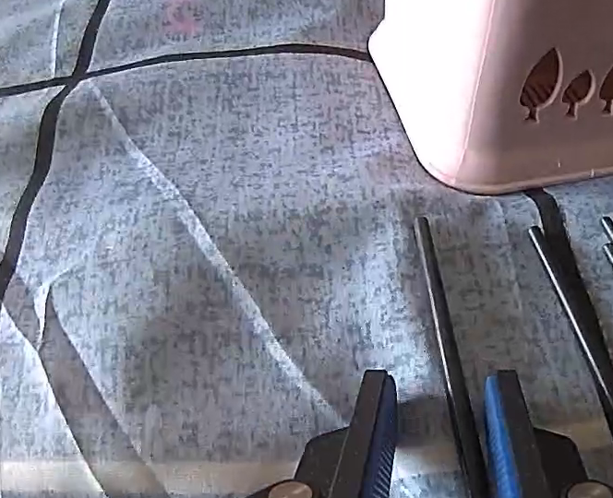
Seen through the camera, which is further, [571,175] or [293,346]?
[571,175]

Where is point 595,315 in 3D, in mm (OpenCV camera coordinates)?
(75, 18, 134)

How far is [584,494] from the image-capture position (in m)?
0.071

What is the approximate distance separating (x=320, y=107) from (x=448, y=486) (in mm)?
128

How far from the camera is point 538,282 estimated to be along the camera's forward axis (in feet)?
0.466

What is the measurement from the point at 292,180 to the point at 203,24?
0.334 ft

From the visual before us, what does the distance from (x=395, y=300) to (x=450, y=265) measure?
0.75 inches

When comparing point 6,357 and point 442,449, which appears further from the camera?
point 6,357

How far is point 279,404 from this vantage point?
0.415 ft

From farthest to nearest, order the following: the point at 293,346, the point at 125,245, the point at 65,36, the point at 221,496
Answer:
the point at 65,36 → the point at 125,245 → the point at 293,346 → the point at 221,496

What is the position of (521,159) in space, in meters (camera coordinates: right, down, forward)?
(0.064, -0.028, 0.162)

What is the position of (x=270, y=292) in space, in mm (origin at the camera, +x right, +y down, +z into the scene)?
(-9, 11, 144)

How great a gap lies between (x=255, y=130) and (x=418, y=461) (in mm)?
116

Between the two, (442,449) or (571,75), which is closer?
(442,449)

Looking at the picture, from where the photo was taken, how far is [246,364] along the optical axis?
0.133 m

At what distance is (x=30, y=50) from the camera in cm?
22.7

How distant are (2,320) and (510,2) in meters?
0.158

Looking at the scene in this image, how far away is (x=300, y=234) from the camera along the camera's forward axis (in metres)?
0.155

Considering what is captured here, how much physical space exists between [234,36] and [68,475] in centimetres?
17.1

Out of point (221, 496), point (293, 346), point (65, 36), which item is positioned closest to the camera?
point (221, 496)

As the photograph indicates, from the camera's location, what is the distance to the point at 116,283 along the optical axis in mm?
148

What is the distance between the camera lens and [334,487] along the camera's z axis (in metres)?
0.085

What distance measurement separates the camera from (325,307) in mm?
141
